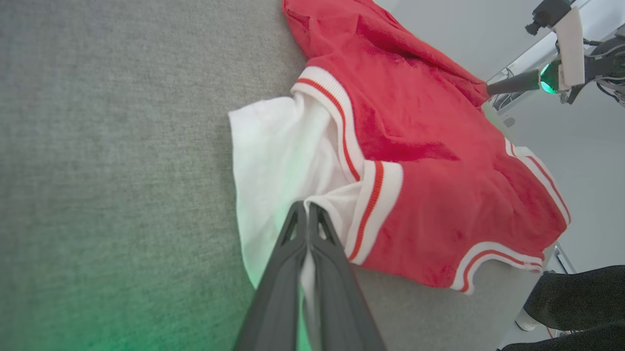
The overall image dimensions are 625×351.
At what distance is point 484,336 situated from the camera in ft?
0.505

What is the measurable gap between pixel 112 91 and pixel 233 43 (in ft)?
0.227

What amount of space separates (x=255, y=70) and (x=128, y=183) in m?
0.086

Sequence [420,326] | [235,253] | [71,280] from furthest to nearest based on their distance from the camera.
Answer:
[420,326], [235,253], [71,280]

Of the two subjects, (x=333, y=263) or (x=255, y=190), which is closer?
(x=333, y=263)

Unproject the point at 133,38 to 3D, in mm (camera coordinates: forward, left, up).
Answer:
(105, 81, 59)

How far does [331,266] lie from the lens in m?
0.067

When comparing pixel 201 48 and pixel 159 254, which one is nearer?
pixel 159 254

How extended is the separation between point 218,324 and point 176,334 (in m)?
0.013

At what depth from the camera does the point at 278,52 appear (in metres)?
0.152

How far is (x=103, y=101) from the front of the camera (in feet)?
0.287

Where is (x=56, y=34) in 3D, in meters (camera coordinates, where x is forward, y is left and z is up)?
(0.089, 0.102, 0.054)

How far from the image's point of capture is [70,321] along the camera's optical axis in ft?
0.204

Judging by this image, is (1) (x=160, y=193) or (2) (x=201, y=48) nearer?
(1) (x=160, y=193)

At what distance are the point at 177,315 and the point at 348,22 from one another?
0.192 meters

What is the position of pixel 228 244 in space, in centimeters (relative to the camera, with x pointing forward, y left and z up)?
(9.2, 3.2, -2.9)

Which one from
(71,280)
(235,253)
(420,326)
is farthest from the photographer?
(420,326)

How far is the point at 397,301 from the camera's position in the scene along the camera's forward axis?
0.126 m

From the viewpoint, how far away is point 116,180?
0.080 meters

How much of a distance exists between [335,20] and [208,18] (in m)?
0.082

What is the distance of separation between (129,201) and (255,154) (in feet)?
0.155

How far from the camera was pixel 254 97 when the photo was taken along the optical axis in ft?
0.409

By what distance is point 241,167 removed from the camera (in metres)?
0.099
